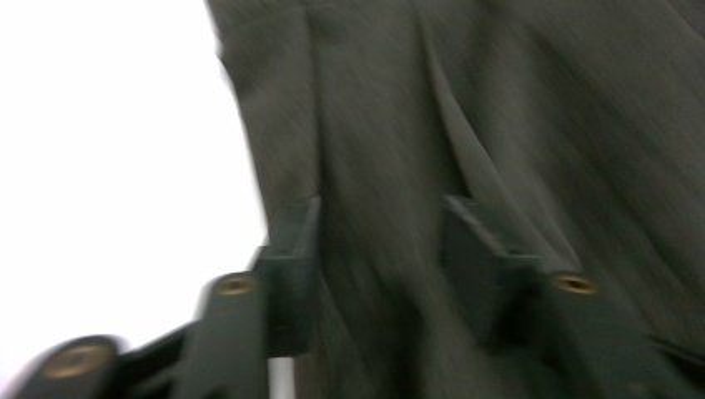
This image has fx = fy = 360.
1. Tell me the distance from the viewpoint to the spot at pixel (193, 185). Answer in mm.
About 144 millimeters.
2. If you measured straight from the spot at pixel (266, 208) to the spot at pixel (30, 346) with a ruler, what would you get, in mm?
roughly 82 millimeters
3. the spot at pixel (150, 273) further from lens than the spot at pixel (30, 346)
Yes
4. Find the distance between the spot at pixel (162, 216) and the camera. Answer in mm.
Estimated at 138 millimeters.
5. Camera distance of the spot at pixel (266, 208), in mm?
About 139 millimeters.
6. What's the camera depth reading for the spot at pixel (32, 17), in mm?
The spot at pixel (32, 17) sits about 143 millimeters away.
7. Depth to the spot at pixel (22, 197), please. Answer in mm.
I'd say 127 millimeters.
